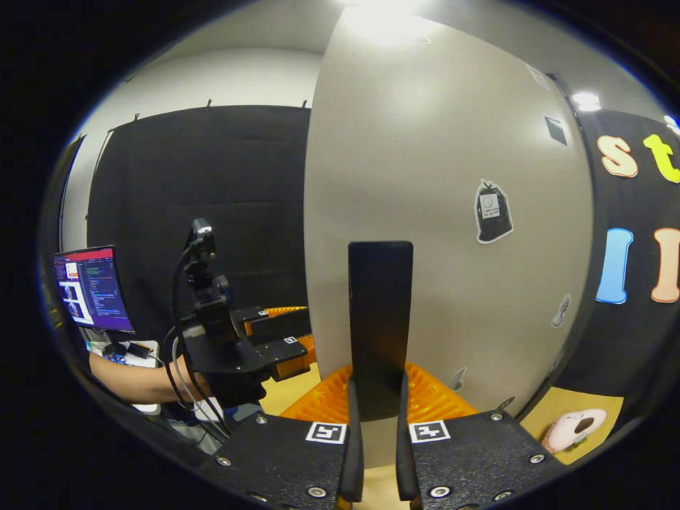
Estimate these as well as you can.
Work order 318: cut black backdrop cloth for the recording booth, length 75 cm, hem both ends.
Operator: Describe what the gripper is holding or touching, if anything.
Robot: The gripper is holding a flat, black rectangular object upright between its fingers.
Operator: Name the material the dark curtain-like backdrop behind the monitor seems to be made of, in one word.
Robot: Fabric
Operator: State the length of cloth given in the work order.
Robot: 75 cm
Operator: What is the distance between the camera and the spot at column 380, row 319? In inches, please. Round it. Leave out the unit.
Robot: 5
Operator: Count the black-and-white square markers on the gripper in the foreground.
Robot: There are two square markers on the gripper in the foreground.
Operator: Can you see whether point column 268, row 297 or point column 423, row 132 is farther from the camera?
Robot: point column 268, row 297
Operator: does the camera sit more than 2.3 inches from point column 425, row 139
Answer yes or no.
Robot: Yes
Operator: Is point column 210, row 146 at a shallower depth than point column 340, row 286? Answer yes or no.
Robot: No
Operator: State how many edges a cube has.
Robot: Twelve edges
